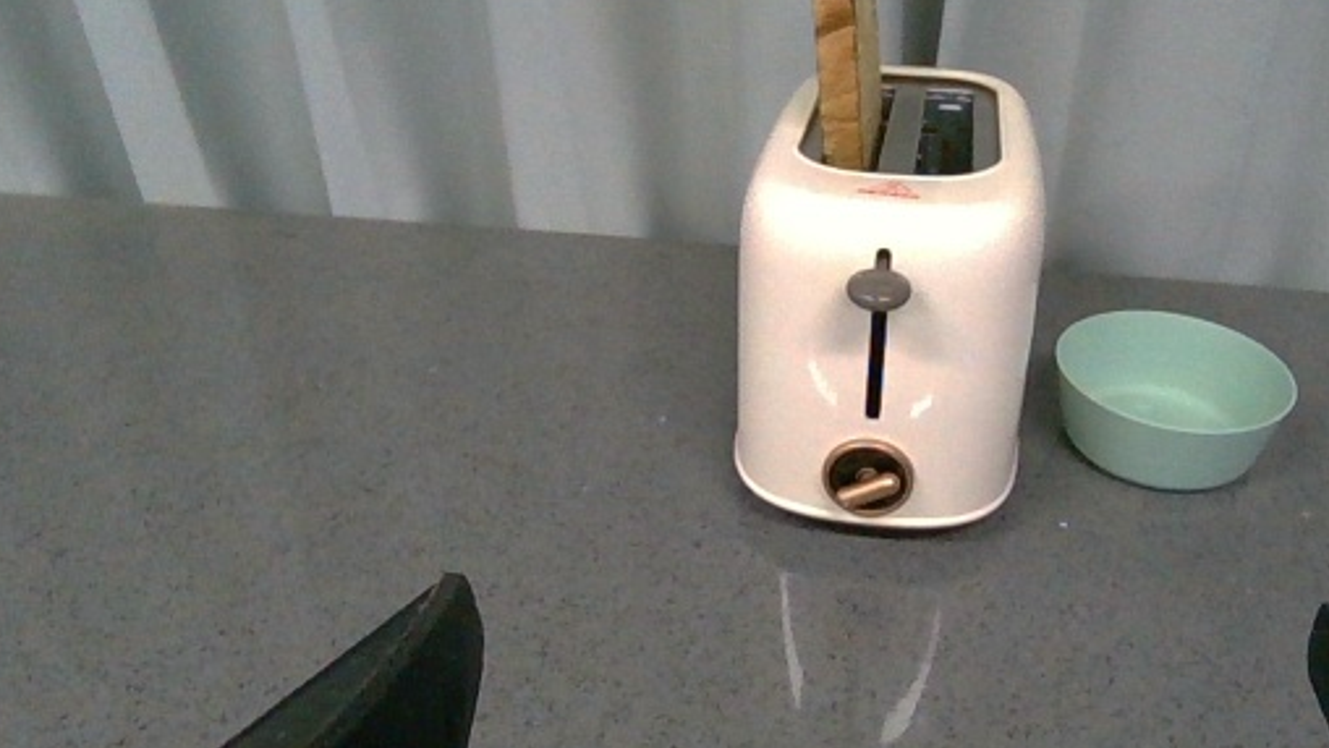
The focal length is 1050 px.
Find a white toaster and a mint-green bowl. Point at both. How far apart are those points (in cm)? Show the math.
White toaster: pixel (890, 278), depth ≈ 38.9 cm
Mint-green bowl: pixel (1175, 398), depth ≈ 58.7 cm
Offset in the image plane ≈ 18.4 cm
Depth offset = 58.7 − 38.9 = 19.8 cm
Distance = √(offset in the image plane² + depth offset²) = √(18.4² + 19.8²) = 27.0 cm
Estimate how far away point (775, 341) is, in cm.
43.6
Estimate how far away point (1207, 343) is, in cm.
57.6
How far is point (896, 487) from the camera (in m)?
0.444
